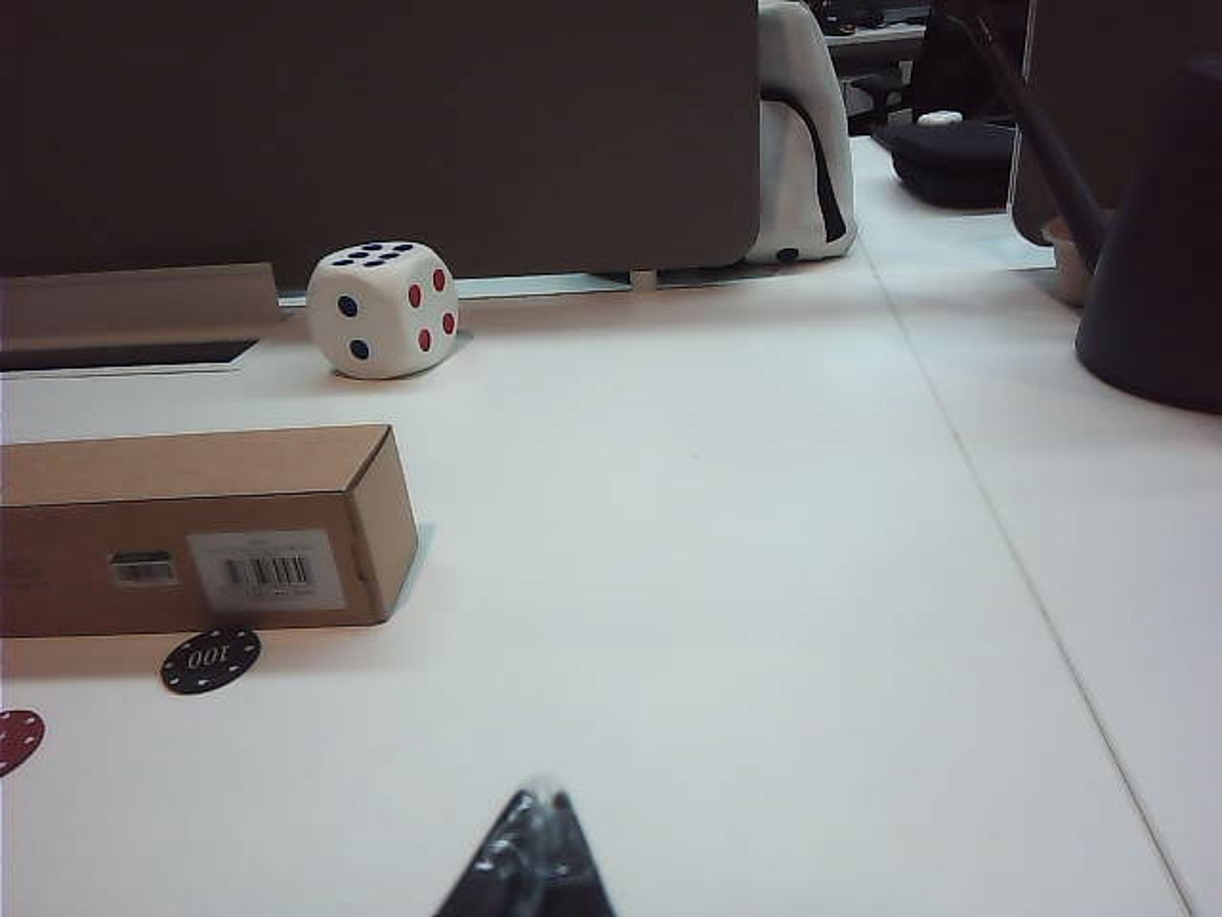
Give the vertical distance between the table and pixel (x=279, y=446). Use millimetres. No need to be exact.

66 mm

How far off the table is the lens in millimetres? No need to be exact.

234 mm

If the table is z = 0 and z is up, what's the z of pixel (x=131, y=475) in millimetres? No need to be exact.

67 mm

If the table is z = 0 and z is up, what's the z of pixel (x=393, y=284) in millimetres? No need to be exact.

70 mm

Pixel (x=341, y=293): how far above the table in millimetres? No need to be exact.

65 mm

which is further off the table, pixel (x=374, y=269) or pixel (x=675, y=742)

Pixel (x=374, y=269)

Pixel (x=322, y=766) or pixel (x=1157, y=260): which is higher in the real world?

Pixel (x=1157, y=260)

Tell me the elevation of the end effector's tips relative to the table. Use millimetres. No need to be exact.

157 mm

